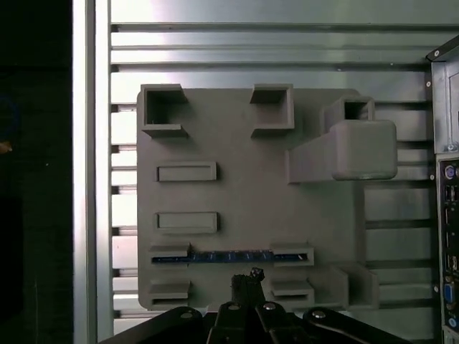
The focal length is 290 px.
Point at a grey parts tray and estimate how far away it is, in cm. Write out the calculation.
Location: (232, 159)
Opposite edges: (138, 197), (363, 197)
Apparent size = 363 − 138 = 225 px
Actual size ≈ 21.7 cm
Depth = focal length × actual size / apparent size = 290 × 21.7 / 225 = 28.0 cm
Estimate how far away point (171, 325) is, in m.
0.101
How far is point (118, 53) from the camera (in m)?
0.278
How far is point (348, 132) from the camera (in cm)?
13.4
